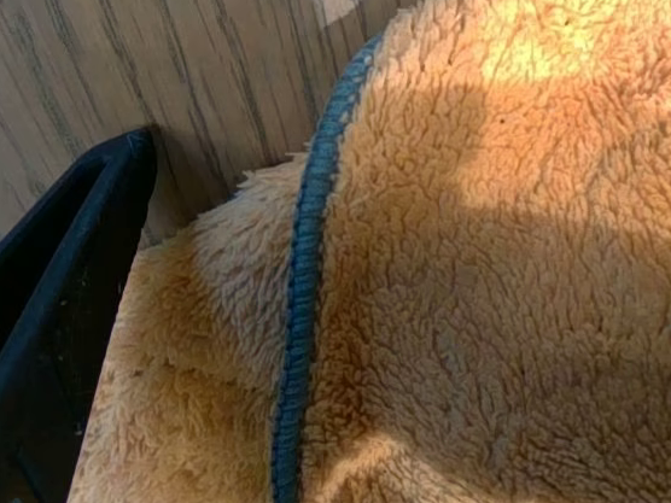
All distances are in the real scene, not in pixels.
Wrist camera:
**Question:** what is distance between point x=185, y=164 and point x=366, y=18
Tell me briefly.
**Answer:** Around 3.5 cm.

**Question:** What's the 3D distance point x=190, y=51 to point x=33, y=34? Answer in a sentence.
**Answer:** It's about 2.1 cm.

**Question:** Find the depth of point x=59, y=41. Answer in a sentence.
**Answer:** Point x=59, y=41 sits about 10.5 cm away.

**Question:** Under 20 cm from the camera, point x=190, y=51? (Y/N)
**Answer:** Y

**Question:** Work out how far point x=123, y=46 is from point x=59, y=41. Answer in a sentence.
**Answer:** I'd say 0.8 cm.

**Question:** What's the camera's distance to point x=33, y=34? Tell me briefly.
**Answer:** Close to 10.4 cm.

**Question:** Distance of point x=123, y=46 from camera < 6 cm? (Y/N)
**Answer:** N

